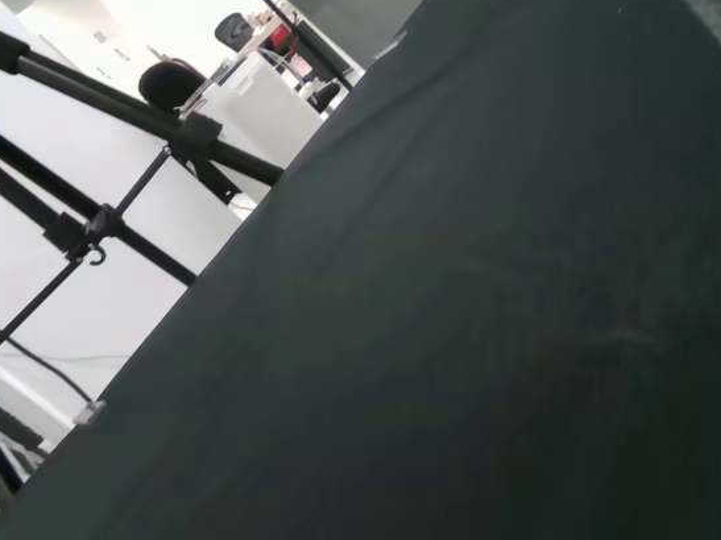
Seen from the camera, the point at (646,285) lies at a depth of nineteen centimetres.
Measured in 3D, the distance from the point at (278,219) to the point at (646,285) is forty-one centimetres.
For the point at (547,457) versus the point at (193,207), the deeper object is the point at (193,207).
